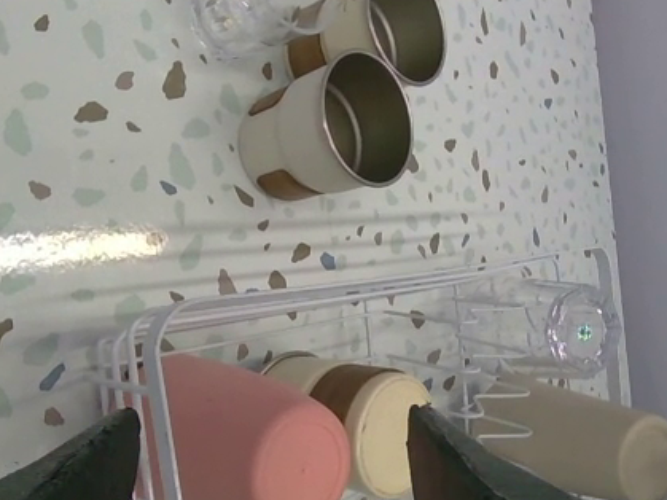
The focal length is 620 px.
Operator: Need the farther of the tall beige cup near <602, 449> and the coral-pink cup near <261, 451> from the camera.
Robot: the tall beige cup
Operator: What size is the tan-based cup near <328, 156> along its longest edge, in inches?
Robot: roughly 4.2 in
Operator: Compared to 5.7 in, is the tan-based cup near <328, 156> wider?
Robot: no
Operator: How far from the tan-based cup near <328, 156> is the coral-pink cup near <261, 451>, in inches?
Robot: roughly 6.8 in
